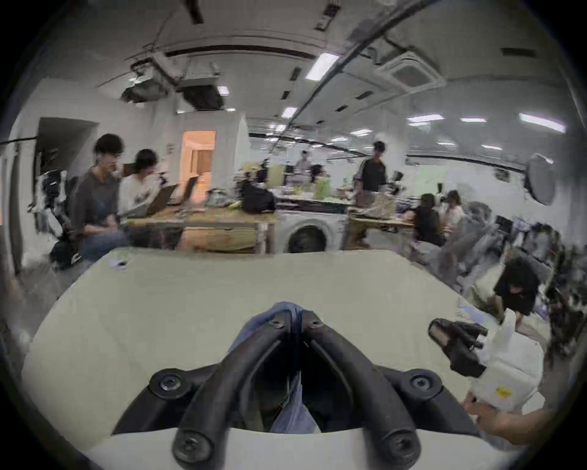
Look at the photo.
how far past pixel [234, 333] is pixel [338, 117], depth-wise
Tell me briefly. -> Estimated 6.684 m.
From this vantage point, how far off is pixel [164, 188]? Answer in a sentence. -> It's roughly 0.835 m from the lens.
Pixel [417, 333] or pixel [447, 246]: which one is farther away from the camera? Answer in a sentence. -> Pixel [447, 246] is deeper.
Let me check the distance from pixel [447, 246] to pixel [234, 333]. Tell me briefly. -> roughly 1.522 m
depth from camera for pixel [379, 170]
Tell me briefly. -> 2.087 m, roughly.
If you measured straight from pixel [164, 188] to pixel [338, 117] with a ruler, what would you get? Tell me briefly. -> Around 8.893 m, point to point.
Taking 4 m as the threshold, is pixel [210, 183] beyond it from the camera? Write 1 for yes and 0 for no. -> 1
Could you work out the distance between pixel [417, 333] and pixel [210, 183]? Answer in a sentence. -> It comes to 6.282 m.
